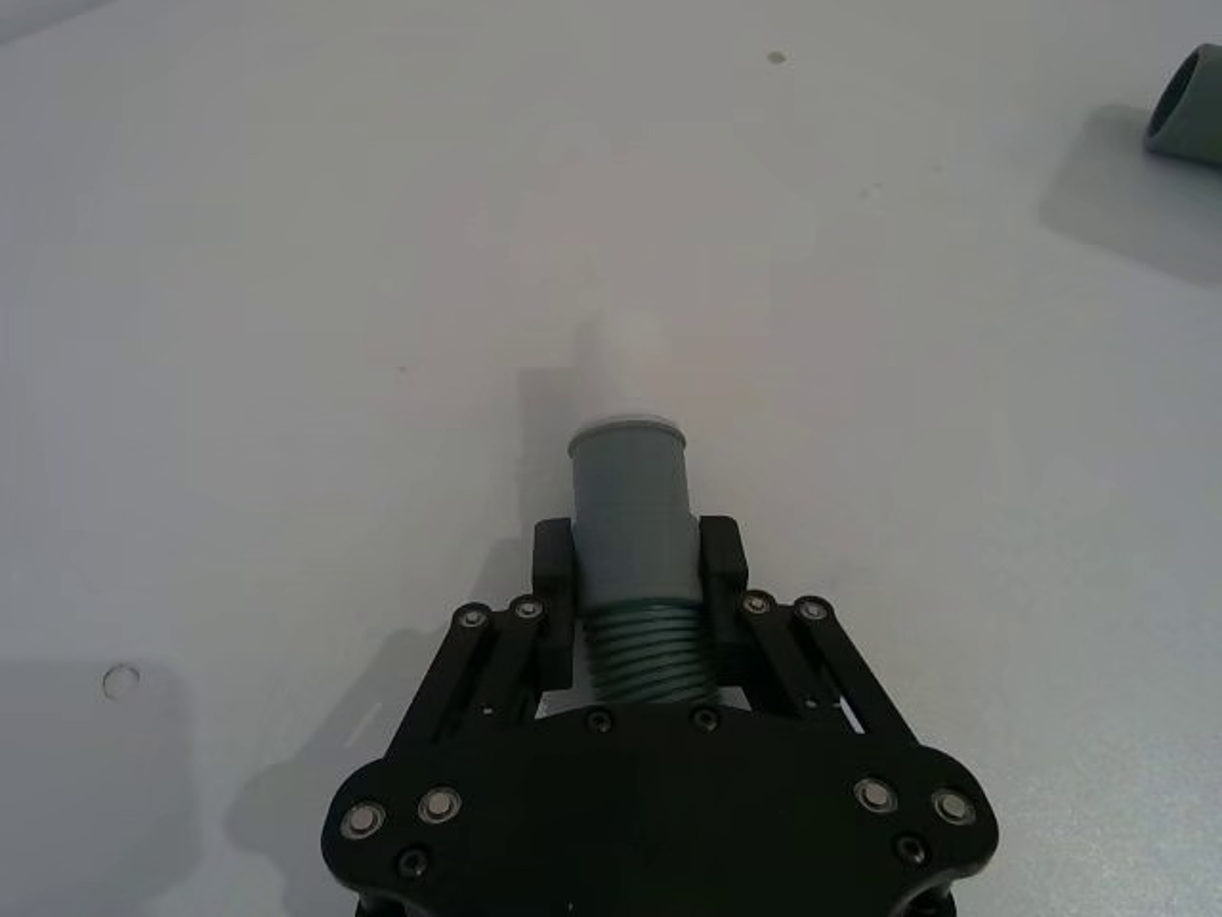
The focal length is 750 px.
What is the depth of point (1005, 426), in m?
0.188
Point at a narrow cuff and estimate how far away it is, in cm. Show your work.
Pixel: (631, 503)
Endpoints: (631, 421), (639, 606)
Size in pixels = √((639 - 631)² + (606 - 421)²) = 185 px
Real size ≈ 3.9 cm
Distance = focal length · real size / size in pixels = 750 · 3.9 / 185 = 15.8 cm
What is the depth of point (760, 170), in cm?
21.8
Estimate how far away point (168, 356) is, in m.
0.179
